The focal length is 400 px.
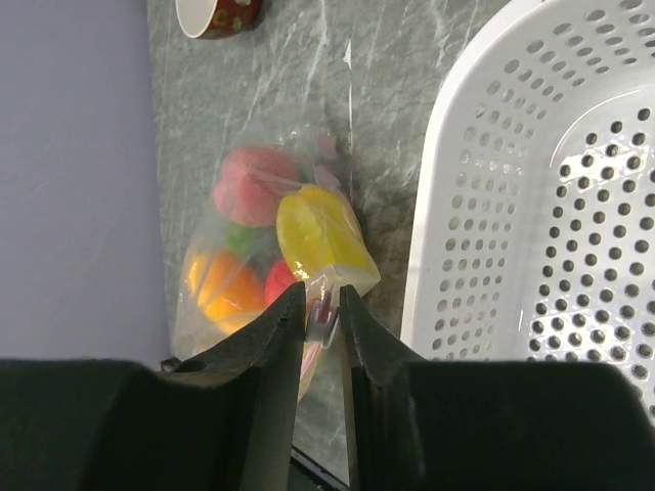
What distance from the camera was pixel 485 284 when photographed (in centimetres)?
24.2

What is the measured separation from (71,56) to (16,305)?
416mm

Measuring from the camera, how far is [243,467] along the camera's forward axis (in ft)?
0.205

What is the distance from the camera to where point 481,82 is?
0.610 ft

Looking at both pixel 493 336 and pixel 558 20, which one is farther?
pixel 493 336

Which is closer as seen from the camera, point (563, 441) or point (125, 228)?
point (563, 441)

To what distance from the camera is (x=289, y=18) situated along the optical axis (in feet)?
1.335

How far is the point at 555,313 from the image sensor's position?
239mm

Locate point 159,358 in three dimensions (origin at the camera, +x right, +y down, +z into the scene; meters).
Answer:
(-0.344, 0.225, 0.780)

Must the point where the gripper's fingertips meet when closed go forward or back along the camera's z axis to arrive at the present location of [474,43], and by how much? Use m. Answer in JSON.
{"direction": "forward", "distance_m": 0.027}

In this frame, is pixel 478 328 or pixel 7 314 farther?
pixel 7 314

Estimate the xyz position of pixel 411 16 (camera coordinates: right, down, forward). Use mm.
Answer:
(57, -170, 299)

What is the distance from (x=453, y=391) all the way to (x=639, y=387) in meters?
0.242

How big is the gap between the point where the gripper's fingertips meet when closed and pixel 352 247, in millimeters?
136

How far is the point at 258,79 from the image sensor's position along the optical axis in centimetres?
45.7

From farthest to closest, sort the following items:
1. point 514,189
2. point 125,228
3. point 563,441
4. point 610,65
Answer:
point 125,228 → point 514,189 → point 610,65 → point 563,441

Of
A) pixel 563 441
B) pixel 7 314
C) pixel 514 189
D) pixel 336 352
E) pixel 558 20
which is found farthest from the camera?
pixel 7 314

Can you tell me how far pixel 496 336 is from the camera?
25.7 cm

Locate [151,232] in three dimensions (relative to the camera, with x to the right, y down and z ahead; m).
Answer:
(-0.348, -0.020, 0.758)

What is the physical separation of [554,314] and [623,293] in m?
0.039

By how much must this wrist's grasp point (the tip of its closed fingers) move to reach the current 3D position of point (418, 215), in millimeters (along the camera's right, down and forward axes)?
(48, -33, 57)

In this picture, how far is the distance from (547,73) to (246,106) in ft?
1.207

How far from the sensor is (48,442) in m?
0.030

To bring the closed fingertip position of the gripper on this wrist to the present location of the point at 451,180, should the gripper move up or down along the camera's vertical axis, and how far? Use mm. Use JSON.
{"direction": "up", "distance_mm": 51}

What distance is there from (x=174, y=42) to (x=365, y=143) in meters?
0.453

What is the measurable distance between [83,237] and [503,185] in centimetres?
69.9

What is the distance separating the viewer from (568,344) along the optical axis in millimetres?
234
